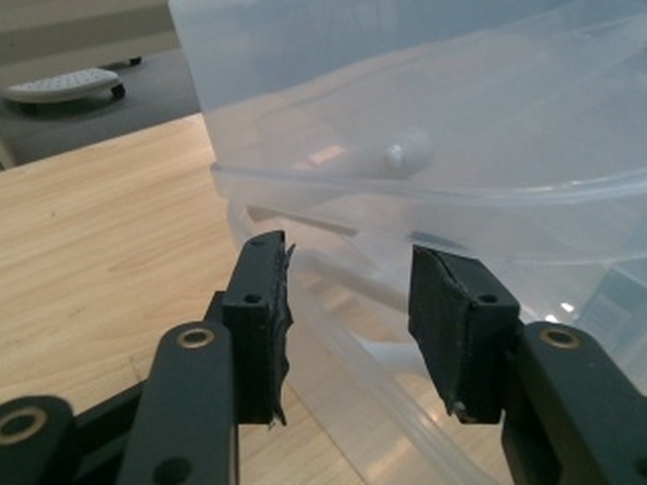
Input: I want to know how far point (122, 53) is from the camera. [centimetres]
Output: 125.8
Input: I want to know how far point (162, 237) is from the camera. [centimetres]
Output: 33.7
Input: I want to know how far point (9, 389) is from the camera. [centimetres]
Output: 24.3
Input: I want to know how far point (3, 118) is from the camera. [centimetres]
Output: 162.1
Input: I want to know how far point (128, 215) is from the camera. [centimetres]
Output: 35.5
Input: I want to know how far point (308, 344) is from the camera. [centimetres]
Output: 27.1
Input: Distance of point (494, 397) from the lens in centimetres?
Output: 8.0
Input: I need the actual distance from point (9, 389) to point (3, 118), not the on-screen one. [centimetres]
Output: 182.4
